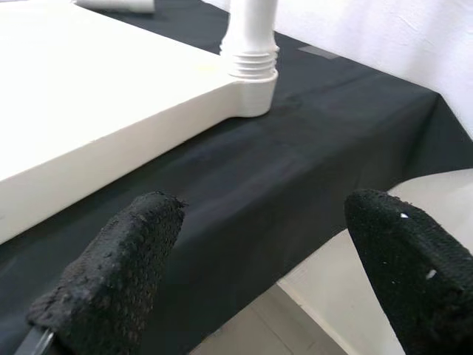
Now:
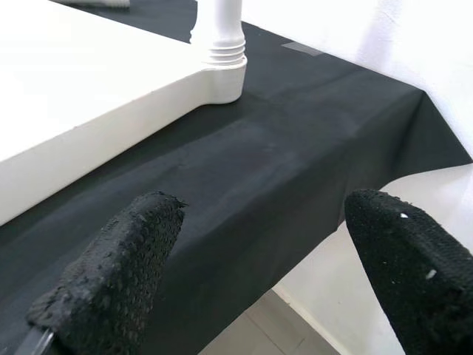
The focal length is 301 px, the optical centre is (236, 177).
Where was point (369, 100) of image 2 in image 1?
[383, 102]
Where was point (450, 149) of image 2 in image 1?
[464, 150]
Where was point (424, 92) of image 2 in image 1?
[439, 94]
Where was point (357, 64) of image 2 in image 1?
[373, 68]
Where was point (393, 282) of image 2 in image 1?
on the gripper
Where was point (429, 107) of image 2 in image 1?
[444, 110]
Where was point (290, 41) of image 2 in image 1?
[307, 45]
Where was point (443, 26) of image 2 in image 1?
[459, 30]
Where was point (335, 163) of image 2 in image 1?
[349, 160]
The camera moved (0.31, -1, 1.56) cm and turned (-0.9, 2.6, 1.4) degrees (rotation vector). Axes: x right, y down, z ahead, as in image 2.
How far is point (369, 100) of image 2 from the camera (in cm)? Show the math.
In image 1: (383, 102)
Lens distortion: small
Without the rotation = (383, 102) rotated by (0.9, -2.6, -1.4) degrees = (365, 95)
Parallax in y = 95 - 100 = -5 px, too small to triangulate
Depth ~ 33.4 cm
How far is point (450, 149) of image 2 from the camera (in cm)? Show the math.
In image 1: (464, 150)
Lens distortion: small
Without the rotation = (464, 150) rotated by (0.9, -2.6, -1.4) degrees = (443, 141)
Parallax in y = 141 - 149 = -8 px, too small to triangulate
Depth ~ 36.3 cm
